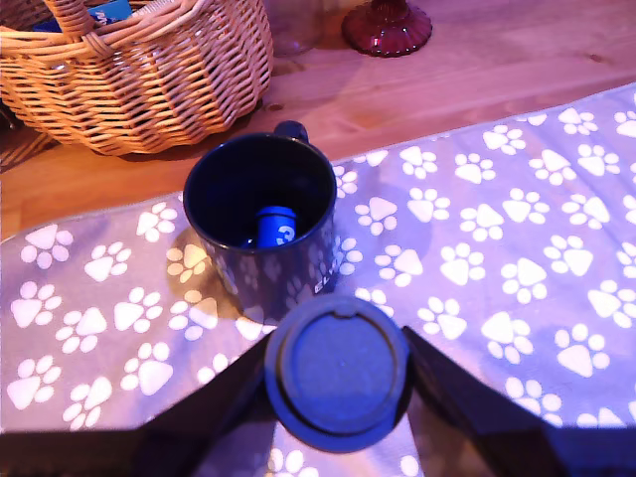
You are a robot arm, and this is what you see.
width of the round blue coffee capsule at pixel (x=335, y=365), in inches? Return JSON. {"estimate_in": 1.4}
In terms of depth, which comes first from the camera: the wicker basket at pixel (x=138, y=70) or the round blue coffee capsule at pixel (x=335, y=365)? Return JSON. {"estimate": "round blue coffee capsule"}
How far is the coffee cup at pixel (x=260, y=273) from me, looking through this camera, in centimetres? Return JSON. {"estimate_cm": 23.7}
